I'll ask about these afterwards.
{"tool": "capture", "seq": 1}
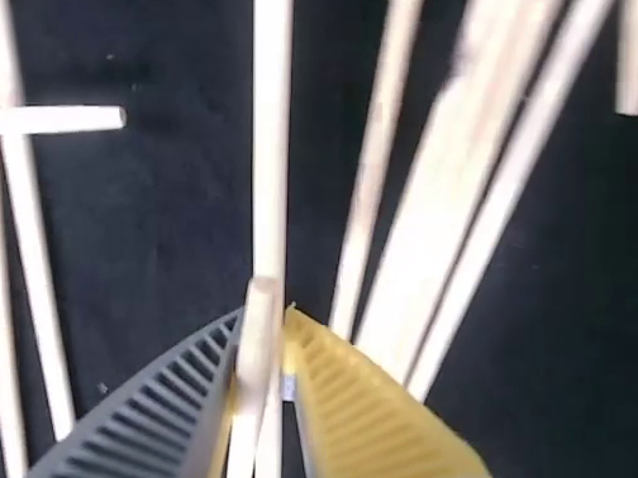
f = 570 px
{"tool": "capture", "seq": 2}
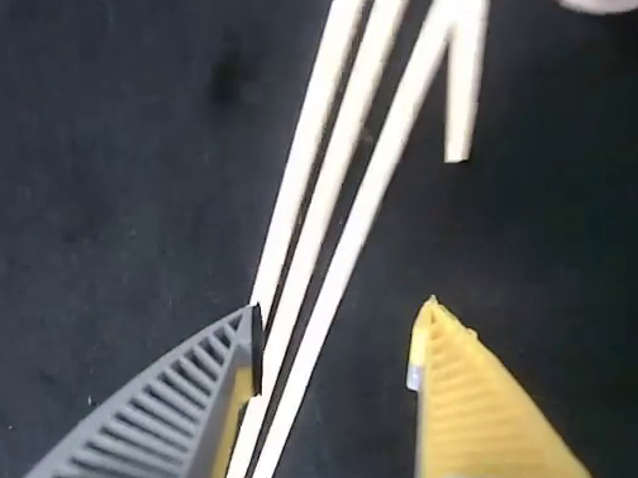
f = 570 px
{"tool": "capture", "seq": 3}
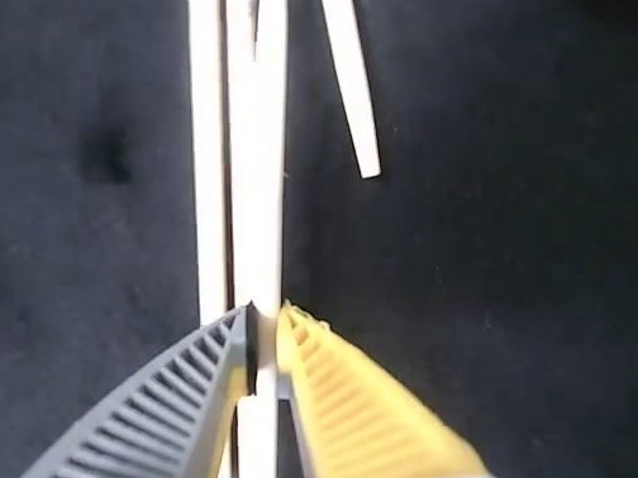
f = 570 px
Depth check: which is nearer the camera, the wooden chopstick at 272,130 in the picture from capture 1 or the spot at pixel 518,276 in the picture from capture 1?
The wooden chopstick at 272,130 in the picture from capture 1 is closer to the camera.
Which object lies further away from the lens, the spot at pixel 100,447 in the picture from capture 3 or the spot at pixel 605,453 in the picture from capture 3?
The spot at pixel 605,453 in the picture from capture 3 is the more distant one.
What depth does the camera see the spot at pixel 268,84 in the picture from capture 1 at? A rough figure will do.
It's 128 millimeters away.
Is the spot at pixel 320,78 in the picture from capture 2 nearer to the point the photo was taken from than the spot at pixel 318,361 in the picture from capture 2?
yes
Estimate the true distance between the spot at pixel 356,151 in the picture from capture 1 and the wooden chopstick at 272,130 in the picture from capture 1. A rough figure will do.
They're about 21 millimeters apart.
